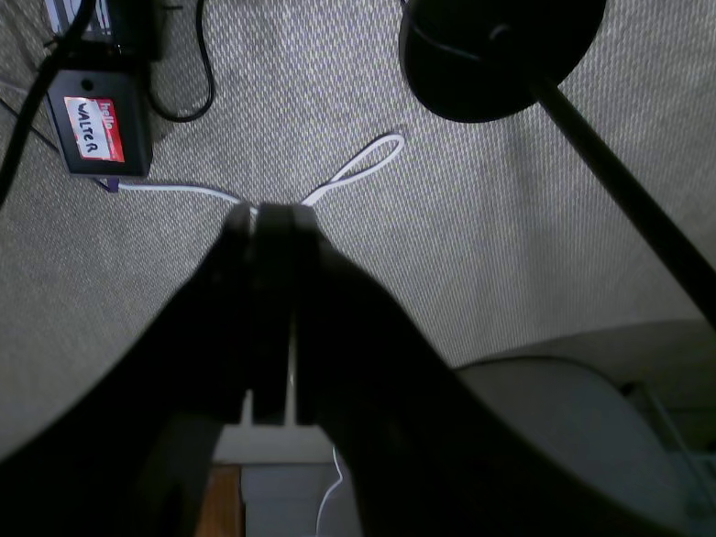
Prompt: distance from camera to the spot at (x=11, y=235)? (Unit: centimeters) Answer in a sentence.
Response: The distance between the camera and the spot at (x=11, y=235) comes out to 69.0 cm.

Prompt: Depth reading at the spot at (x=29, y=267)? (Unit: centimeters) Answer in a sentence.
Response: From the lens, the spot at (x=29, y=267) is about 74.1 cm away.

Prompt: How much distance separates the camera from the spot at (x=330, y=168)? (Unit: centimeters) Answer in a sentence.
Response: The spot at (x=330, y=168) appears at a camera distance of 71.0 cm.

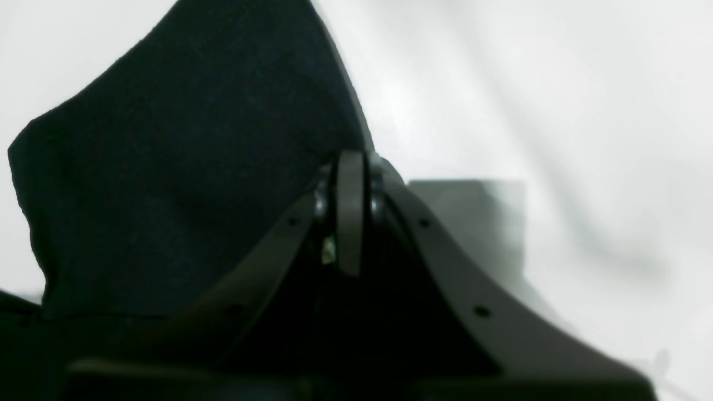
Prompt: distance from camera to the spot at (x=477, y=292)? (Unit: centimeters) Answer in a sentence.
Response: The distance between the camera and the spot at (x=477, y=292) comes out to 6.2 cm.

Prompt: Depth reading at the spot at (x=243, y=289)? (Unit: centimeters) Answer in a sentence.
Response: From the lens, the spot at (x=243, y=289) is about 6.4 cm away.

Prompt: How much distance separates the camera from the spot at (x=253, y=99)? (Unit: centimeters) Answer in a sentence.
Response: The spot at (x=253, y=99) appears at a camera distance of 15.6 cm.

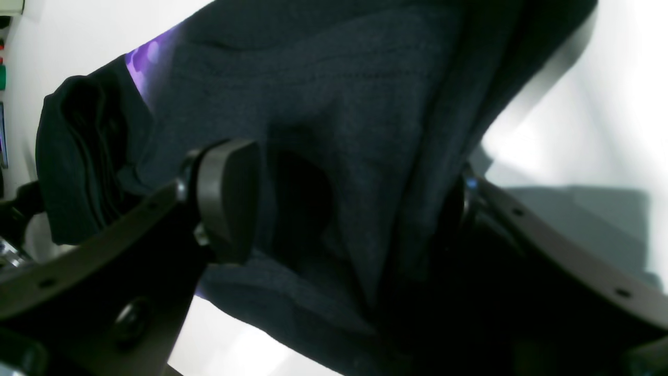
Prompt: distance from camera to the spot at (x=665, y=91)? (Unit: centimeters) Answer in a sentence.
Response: The distance between the camera and the spot at (x=665, y=91) comes out to 8.9 cm.

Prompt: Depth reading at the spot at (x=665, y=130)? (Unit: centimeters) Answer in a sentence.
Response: From the lens, the spot at (x=665, y=130) is about 9.0 cm away.

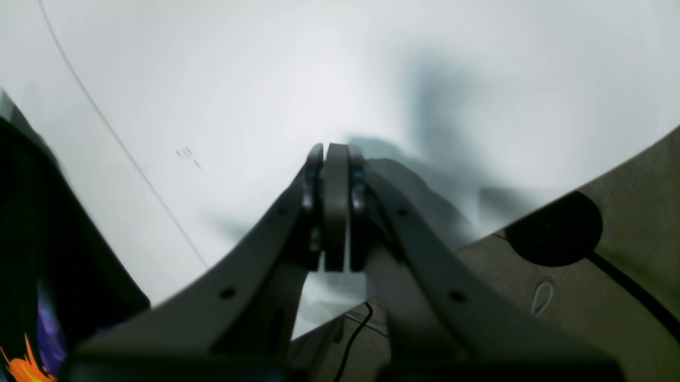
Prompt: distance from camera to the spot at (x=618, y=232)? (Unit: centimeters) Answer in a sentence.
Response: The distance between the camera and the spot at (x=618, y=232) comes out to 72.6 cm.

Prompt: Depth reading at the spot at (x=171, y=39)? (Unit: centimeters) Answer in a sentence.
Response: From the lens, the spot at (x=171, y=39) is about 16.4 cm away.

